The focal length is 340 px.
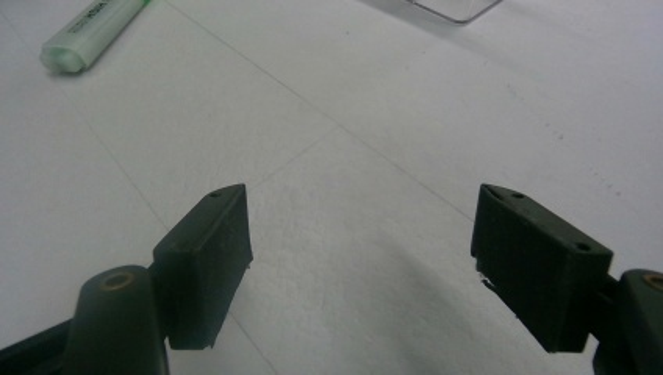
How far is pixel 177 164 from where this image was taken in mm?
162

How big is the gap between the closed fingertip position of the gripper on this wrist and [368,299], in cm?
3.7

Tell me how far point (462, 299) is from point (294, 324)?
0.061 meters

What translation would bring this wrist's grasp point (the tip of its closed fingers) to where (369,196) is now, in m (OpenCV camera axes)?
(0.008, -0.003, 0.037)

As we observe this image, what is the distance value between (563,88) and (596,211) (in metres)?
0.080

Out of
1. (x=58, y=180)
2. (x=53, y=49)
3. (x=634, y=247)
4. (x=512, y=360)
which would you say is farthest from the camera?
(x=53, y=49)

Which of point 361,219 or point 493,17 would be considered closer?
point 361,219

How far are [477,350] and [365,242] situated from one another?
5.4 cm

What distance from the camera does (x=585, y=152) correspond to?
162mm

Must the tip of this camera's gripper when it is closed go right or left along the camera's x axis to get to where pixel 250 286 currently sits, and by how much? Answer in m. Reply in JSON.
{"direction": "left", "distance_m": 0.039}

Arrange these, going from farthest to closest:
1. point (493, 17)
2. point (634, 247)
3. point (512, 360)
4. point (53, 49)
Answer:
point (493, 17)
point (53, 49)
point (634, 247)
point (512, 360)

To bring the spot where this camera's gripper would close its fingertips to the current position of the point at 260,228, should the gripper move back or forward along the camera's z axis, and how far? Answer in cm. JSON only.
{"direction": "forward", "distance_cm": 2.9}

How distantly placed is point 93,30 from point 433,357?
25.1 cm

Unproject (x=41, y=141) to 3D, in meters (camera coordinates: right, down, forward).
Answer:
(-0.148, -0.023, 0.172)

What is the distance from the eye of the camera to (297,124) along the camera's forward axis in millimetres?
175

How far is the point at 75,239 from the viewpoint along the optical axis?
140 mm

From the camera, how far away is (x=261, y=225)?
14.2 centimetres

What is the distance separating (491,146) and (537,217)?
0.320 ft

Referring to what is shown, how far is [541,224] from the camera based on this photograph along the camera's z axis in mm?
74

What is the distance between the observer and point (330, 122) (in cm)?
17.5

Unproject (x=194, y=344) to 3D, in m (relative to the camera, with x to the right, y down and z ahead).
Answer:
(-0.028, 0.032, 0.069)

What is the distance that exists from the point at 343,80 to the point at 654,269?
162 mm

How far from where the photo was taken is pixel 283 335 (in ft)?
0.387

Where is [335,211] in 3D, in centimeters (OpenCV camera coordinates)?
(0.2, 1.1, 14.5)

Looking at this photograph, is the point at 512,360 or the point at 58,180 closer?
the point at 512,360

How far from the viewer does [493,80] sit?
19.2 cm
